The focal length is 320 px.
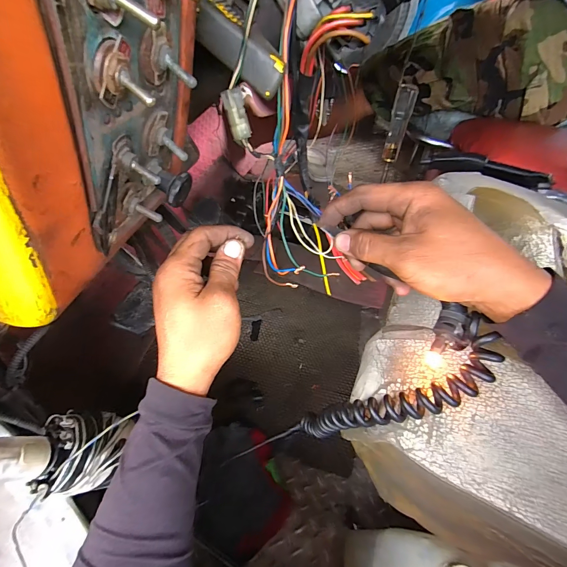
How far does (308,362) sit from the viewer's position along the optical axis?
644mm

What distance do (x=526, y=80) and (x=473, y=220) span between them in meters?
0.665

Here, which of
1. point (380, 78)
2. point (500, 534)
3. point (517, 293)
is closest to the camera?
point (517, 293)

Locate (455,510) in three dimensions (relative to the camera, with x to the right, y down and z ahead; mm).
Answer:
(129, 170, 241)

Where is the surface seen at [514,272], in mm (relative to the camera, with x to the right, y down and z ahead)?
(145, -7, 203)

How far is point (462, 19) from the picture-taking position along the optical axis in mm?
670

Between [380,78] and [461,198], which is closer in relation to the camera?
[461,198]

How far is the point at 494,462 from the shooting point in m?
0.237

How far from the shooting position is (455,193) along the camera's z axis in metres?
0.486

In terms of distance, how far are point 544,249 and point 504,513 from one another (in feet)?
1.038

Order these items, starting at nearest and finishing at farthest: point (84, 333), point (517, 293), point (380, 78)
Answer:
point (517, 293) < point (84, 333) < point (380, 78)

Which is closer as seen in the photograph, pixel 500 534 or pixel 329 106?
pixel 500 534

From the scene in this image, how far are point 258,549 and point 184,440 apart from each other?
33.9 cm

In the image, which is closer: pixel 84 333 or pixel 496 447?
pixel 496 447

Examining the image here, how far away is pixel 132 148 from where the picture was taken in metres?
0.198

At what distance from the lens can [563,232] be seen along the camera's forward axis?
44.0cm

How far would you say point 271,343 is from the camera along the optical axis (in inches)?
26.39

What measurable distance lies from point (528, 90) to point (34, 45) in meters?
0.842

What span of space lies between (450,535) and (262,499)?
30.4 cm

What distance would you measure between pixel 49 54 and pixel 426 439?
31.5 centimetres

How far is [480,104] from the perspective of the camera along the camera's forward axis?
72.3 cm

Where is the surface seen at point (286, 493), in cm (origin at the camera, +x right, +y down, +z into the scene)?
(0.5, 32.2, 49.2)

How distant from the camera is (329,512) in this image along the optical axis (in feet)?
1.623
